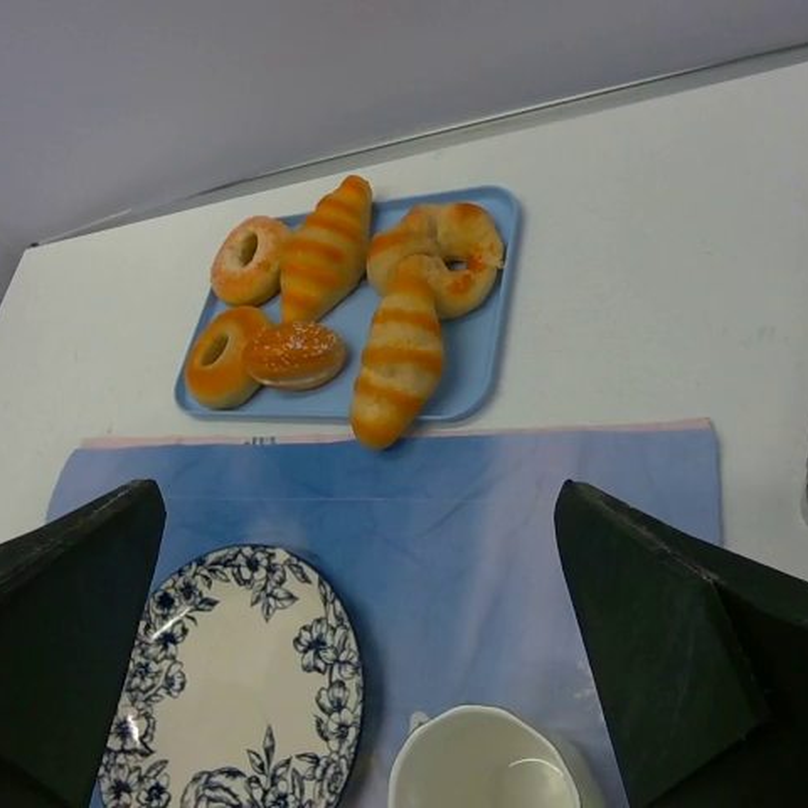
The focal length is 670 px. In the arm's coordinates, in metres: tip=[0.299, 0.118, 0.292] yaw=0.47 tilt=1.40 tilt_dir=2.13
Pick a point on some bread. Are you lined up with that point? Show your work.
Bread: at (399, 377)
Where the gripper would land if lowered vertically: (582, 670)
Error right in the picture ≈ -0.087 m
Error up in the picture ≈ 0.192 m
Picture right, in the arm's axes = (cos(yaw), sin(yaw)) = (cos(0.47), sin(0.47)) = (0.892, 0.453)
Picture up, in the arm's axes = (-sin(yaw), cos(yaw)) = (-0.453, 0.892)
Move = error right × picture right + error up × picture up = -0.087 × (0.892, 0.453) + 0.192 × (-0.453, 0.892) = (-0.165, 0.132) m
Goal = tip + move = (0.299, 0.118) + (-0.165, 0.132) = (0.134, 0.250) m
Distance to move = √((-0.165)² + 0.132²) = 0.211 m
Lined up (within 0.02 m)? 0.211 ≥ 0.02, so no
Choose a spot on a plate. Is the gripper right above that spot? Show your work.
Plate: at (243, 697)
Where the gripper would land if lowered vertically: (582, 670)
Error right in the picture ≈ -0.227 m
Error up in the picture ≈ -0.005 m
Picture right, in the arm's axes = (cos(yaw), sin(yaw)) = (cos(0.47), sin(0.47)) = (0.892, 0.453)
Picture up, in the arm's axes = (-sin(yaw), cos(yaw)) = (-0.453, 0.892)
Move = error right × picture right + error up × picture up = -0.227 × (0.892, 0.453) + (-0.005) × (-0.453, 0.892) = (-0.200, -0.107) m
Goal = tip + move = (0.299, 0.118) + (-0.200, -0.107) = (0.099, 0.011) m
Distance to move = √((-0.200)² + (-0.107)²) = 0.227 m
Lined up (within 0.02 m)? 0.227 ≥ 0.02, so no
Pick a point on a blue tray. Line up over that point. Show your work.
Blue tray: at (473, 335)
Where the gripper would land if lowered vertically: (582, 670)
Error right in the picture ≈ -0.043 m
Error up in the picture ≈ 0.245 m
Picture right, in the arm's axes = (cos(yaw), sin(yaw)) = (cos(0.47), sin(0.47)) = (0.892, 0.453)
Picture up, in the arm's axes = (-sin(yaw), cos(yaw)) = (-0.453, 0.892)
Move = error right × picture right + error up × picture up = -0.043 × (0.892, 0.453) + 0.245 × (-0.453, 0.892) = (-0.149, 0.199) m
Goal = tip + move = (0.299, 0.118) + (-0.149, 0.199) = (0.150, 0.317) m
Distance to move = √((-0.149)² + 0.199²) = 0.249 m
Lined up already (within 0.02 m)? 0.249 ≥ 0.02, so no
